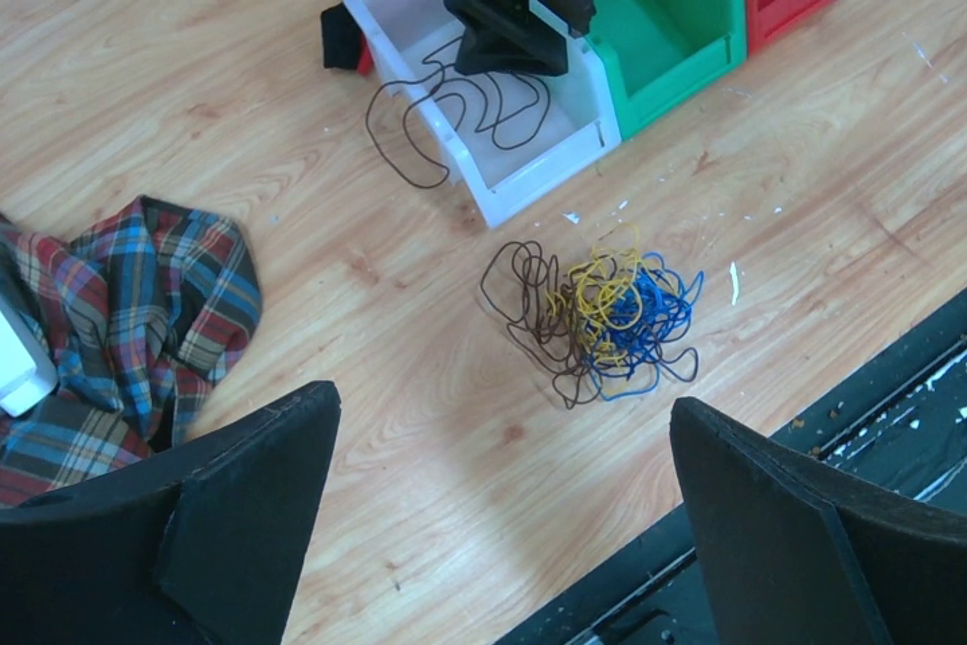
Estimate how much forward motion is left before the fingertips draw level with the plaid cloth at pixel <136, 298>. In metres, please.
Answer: Close to 0.177 metres.
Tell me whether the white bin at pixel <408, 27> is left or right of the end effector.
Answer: Left for the white bin at pixel <408, 27>.
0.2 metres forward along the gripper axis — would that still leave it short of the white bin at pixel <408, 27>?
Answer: Yes
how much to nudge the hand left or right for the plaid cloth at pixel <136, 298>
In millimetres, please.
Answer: 251 millimetres to the left or so.
